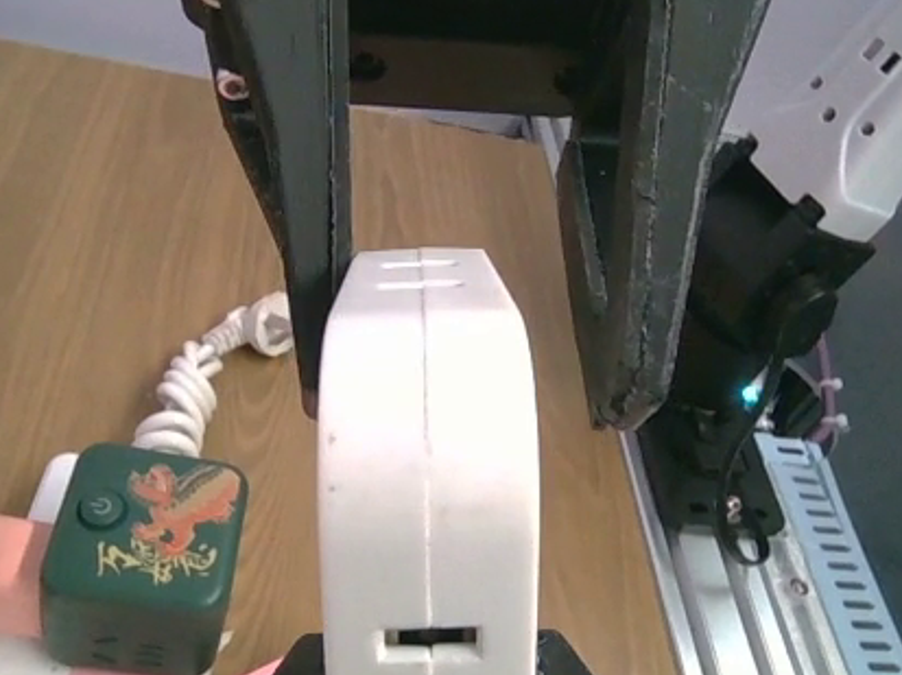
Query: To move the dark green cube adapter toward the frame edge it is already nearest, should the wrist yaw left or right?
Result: right
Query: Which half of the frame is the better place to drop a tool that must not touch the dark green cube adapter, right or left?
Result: right
